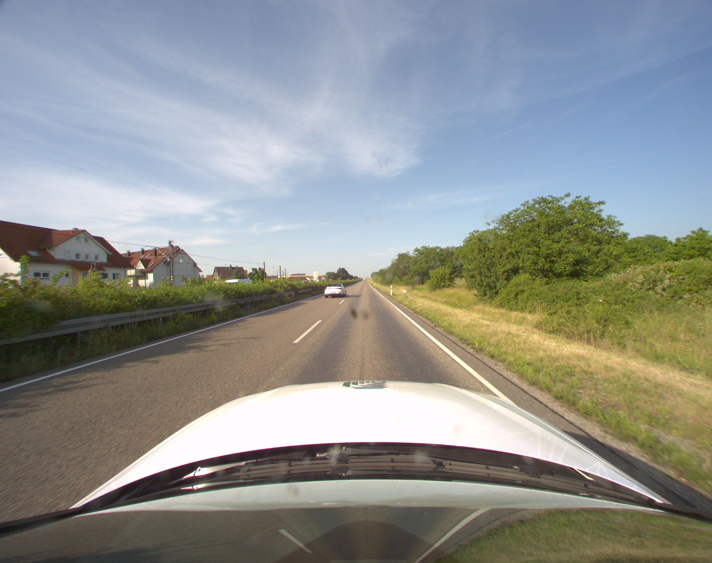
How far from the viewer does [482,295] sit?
2244cm

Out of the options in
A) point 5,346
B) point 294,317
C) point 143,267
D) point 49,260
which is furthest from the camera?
point 143,267

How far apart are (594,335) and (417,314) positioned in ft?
20.6

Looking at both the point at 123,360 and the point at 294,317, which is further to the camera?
the point at 294,317

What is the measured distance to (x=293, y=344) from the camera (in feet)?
21.6

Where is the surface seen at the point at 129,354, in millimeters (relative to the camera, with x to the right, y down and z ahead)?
(-5088, 1619, 5858)

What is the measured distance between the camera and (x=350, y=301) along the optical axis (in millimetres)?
20224

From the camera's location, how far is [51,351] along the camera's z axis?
5.75 metres

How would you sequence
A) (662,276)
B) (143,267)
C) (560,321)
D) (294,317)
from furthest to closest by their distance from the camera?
(143,267)
(662,276)
(294,317)
(560,321)

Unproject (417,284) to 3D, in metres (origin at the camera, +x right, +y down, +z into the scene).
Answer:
(13.52, 1.13, 63.82)

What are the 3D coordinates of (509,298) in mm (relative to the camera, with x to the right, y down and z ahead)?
(10075, 1248, 18062)

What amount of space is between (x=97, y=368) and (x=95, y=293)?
11.5 ft

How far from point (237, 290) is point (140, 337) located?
6.91 metres

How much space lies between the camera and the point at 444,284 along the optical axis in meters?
40.4

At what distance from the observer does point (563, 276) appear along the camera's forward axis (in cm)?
2712

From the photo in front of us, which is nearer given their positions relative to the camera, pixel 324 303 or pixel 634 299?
pixel 634 299

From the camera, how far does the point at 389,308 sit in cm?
1484

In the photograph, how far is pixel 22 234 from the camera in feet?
116

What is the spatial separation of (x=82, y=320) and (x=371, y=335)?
691 cm

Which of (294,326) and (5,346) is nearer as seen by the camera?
(5,346)

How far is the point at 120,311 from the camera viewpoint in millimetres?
7266

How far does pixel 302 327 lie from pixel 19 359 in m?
6.07

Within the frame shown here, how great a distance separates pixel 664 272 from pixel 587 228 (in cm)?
1084
